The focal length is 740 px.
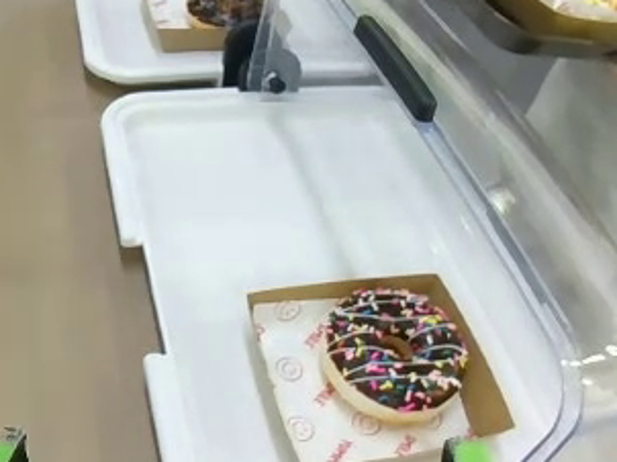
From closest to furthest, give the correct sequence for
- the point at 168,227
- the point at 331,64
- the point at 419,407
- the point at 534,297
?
the point at 534,297 → the point at 419,407 → the point at 168,227 → the point at 331,64

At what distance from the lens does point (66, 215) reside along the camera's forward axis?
1.781 feet

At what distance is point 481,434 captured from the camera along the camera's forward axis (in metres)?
0.436

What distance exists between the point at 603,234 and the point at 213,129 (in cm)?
36.7

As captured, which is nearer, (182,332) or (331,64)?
(182,332)

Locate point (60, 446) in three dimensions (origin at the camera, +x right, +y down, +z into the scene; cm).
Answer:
(-14.3, 12.8, 40.6)

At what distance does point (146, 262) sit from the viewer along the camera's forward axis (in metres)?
0.523

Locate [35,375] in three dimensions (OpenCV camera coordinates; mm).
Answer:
(-170, 91, 438)

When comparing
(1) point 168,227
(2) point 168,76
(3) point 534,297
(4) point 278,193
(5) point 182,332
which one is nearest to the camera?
(3) point 534,297

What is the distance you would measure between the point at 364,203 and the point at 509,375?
185 millimetres

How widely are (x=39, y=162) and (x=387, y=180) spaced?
290mm

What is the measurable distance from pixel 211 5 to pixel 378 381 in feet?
1.591

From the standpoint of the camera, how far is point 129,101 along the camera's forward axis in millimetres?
616

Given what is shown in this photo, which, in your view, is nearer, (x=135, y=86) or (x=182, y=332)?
(x=182, y=332)

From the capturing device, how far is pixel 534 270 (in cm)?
30.8

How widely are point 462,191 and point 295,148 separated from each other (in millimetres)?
310

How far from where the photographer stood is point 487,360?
1.530ft

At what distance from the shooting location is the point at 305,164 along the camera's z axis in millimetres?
620

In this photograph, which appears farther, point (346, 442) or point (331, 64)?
point (331, 64)

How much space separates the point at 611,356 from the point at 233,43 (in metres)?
0.460

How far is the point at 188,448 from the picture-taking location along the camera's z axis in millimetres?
398

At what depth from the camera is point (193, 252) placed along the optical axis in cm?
52.9

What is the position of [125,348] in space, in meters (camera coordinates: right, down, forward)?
(-0.118, 0.077, 0.468)
